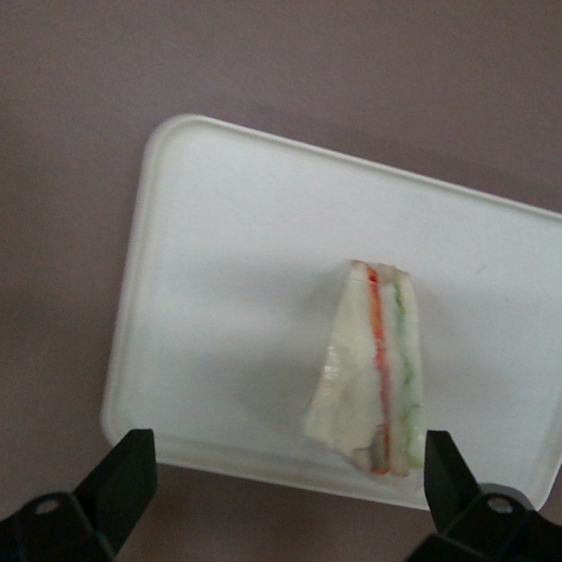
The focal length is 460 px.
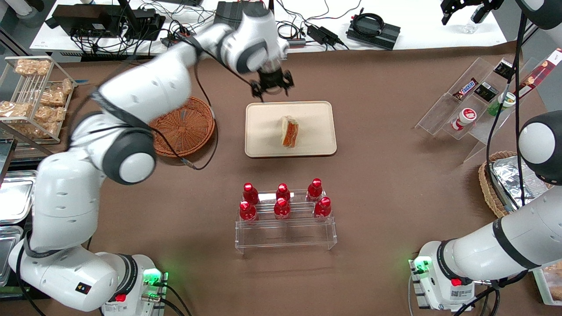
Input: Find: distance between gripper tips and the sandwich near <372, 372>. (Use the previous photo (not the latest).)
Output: About 19.1 cm.
